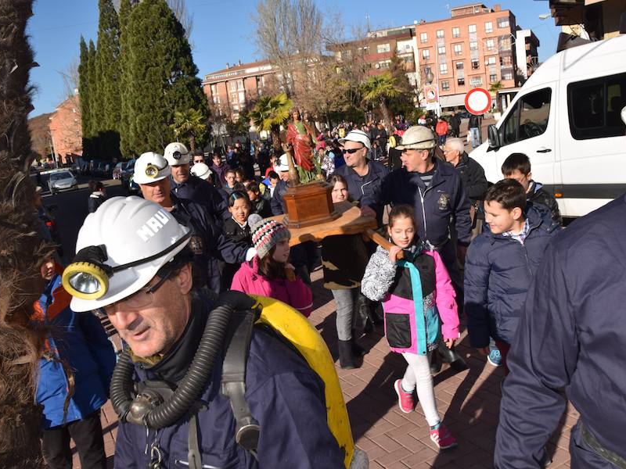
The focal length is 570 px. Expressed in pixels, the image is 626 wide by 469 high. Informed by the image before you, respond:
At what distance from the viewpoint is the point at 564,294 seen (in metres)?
1.87

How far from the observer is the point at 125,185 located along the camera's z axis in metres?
26.3

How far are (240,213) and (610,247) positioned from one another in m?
4.68

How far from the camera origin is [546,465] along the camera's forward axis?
373 centimetres

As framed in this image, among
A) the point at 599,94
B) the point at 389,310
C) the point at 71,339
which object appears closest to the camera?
the point at 71,339

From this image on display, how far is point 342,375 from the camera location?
555 centimetres

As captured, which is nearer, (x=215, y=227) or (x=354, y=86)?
(x=215, y=227)

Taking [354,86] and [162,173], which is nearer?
[162,173]

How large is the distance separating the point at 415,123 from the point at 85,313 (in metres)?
26.8

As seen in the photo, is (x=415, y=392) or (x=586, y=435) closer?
(x=586, y=435)

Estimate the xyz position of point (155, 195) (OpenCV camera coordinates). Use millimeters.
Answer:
(-1328, -333, 4829)

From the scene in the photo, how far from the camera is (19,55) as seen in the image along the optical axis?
1.77 m

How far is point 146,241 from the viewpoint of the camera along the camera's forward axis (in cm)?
168

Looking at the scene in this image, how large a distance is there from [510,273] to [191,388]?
9.19 feet

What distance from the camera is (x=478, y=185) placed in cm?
768

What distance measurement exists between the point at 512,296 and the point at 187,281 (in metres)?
2.64

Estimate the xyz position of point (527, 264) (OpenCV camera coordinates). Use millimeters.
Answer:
(1430, 200, 3749)

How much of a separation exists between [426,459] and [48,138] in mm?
3214

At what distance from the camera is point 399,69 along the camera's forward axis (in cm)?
5471

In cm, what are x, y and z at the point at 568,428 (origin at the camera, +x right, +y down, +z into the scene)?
(188, 143, 414)

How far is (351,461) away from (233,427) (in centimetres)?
47

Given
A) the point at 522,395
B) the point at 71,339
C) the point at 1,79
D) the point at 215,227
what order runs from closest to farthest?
the point at 1,79
the point at 522,395
the point at 71,339
the point at 215,227

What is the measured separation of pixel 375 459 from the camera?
411 centimetres
